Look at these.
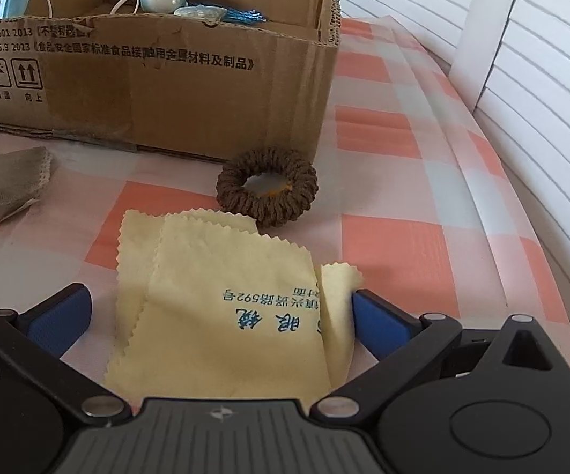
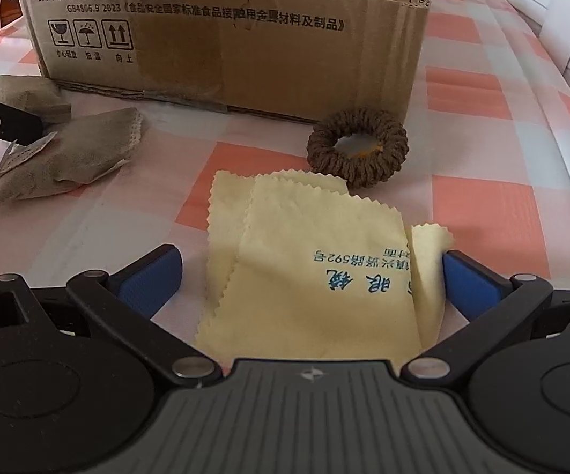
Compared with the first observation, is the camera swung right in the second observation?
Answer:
no
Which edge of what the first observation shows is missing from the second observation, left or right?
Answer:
right
